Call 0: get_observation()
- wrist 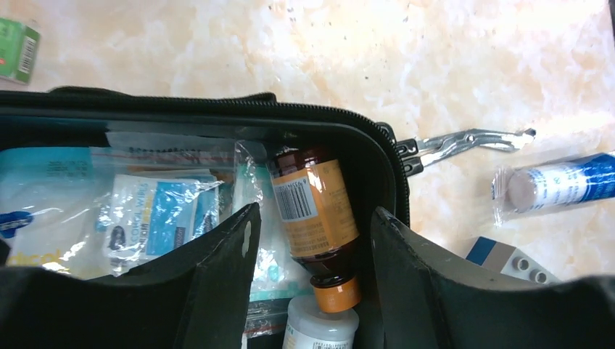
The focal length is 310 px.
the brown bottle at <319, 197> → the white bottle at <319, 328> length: 3.0 in
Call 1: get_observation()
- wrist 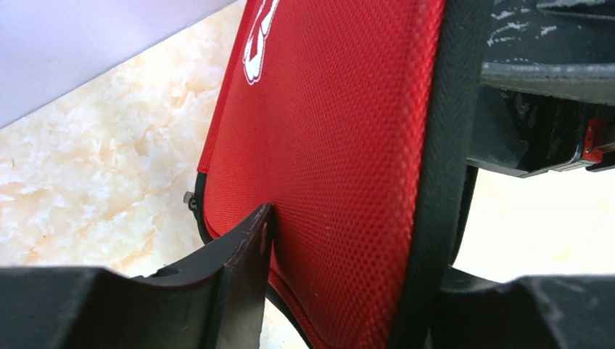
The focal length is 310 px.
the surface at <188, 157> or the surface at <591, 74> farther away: the surface at <188, 157>
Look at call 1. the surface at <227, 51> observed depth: 13.6 in
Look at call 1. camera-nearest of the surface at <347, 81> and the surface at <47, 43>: the surface at <347, 81>
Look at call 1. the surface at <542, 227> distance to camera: 14.2 in
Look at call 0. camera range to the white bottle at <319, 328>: 7.1 in
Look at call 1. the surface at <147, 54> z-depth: 13.3 in
